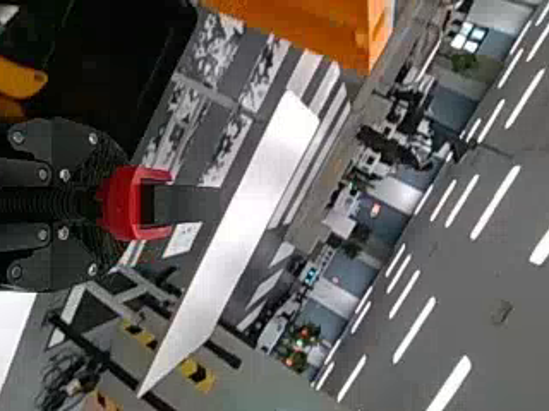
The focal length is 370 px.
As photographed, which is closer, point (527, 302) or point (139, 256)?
point (139, 256)

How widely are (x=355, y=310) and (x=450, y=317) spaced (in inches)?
311.91

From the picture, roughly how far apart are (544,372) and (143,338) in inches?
112.57

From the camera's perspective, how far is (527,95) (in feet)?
24.926

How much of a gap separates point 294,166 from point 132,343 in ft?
6.116

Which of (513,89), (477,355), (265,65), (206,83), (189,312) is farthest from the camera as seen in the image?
(513,89)

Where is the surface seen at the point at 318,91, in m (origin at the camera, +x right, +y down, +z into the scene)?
(0.472, -1.252, 4.096)

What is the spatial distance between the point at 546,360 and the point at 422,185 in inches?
416.06

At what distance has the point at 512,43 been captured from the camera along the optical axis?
12909 mm

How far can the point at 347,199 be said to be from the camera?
9.387m

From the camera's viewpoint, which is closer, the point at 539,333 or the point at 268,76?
the point at 268,76

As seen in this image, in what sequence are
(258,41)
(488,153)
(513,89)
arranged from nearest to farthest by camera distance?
(258,41) → (488,153) → (513,89)

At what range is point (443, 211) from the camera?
962.9 cm

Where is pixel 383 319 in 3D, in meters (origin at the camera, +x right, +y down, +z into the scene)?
(2.577, 2.719, 9.008)

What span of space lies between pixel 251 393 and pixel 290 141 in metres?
1.952

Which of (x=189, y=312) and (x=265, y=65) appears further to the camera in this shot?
(x=265, y=65)

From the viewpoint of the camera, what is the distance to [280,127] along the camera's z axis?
4.022 ft

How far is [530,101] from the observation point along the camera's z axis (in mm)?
7182

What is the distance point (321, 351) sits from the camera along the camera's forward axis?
12.546 m

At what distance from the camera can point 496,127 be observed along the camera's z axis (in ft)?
28.487

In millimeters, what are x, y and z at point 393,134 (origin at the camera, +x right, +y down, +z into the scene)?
(2951, -1780, 9420)

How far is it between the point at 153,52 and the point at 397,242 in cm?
1316.6

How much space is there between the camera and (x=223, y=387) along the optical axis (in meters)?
2.512
